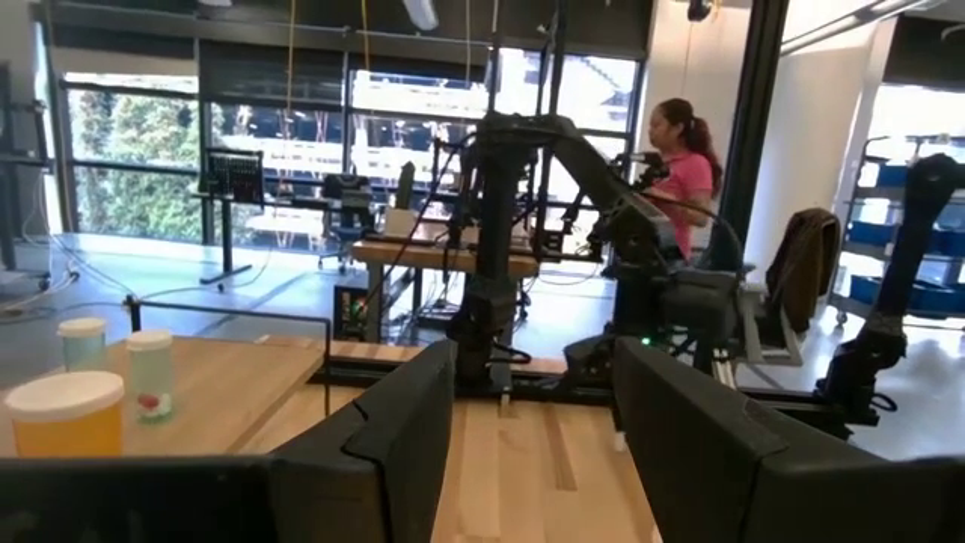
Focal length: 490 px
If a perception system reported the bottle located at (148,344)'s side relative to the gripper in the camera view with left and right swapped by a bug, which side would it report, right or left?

right

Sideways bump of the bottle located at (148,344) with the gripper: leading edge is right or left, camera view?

left

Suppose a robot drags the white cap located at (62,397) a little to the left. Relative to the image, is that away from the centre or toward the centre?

away from the centre

